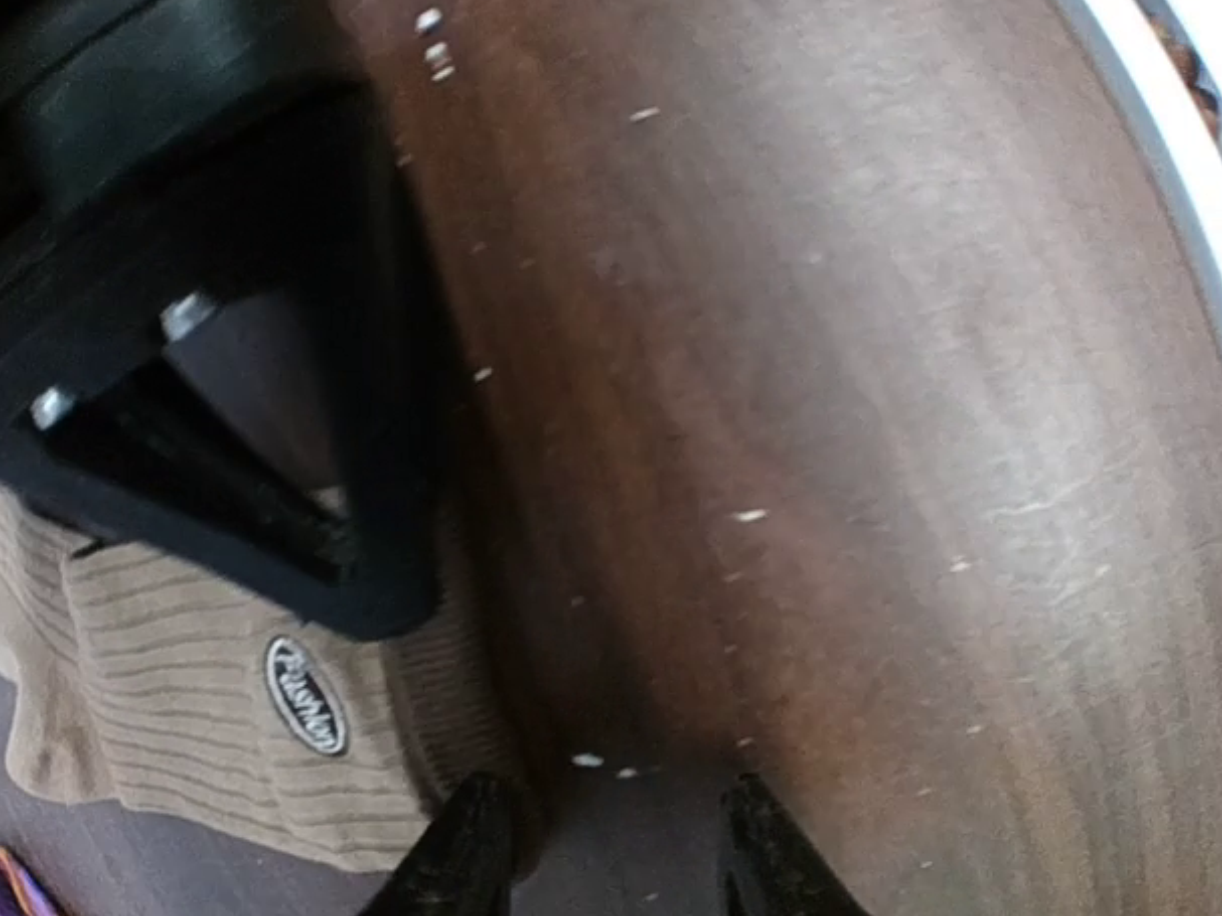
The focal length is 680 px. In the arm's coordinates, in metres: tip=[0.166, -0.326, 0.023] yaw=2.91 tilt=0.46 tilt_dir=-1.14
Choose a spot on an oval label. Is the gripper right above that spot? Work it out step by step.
Oval label: pixel (302, 697)
Spot straight below the gripper: (639, 761)
Error right in the image: about -0.067 m
Error up in the image: about 0.003 m
Image right, in the arm's axes = (cos(yaw), sin(yaw)) = (cos(2.91), sin(2.91)) = (-0.973, 0.230)
Image up, in the arm's axes = (-sin(yaw), cos(yaw)) = (-0.230, -0.973)
Move = error right * image right + error up * image up = -0.067 * (-0.973, 0.230) + 0.003 * (-0.230, -0.973) = (0.065, -0.018) m
Goal = tip + move = (0.166, -0.326) + (0.065, -0.018) = (0.231, -0.344) m
Distance to move = sqrt(0.065^2 + (-0.018)^2) = 0.067 m
Lined up (within 0.02 m)? 0.067 >= 0.02, so no
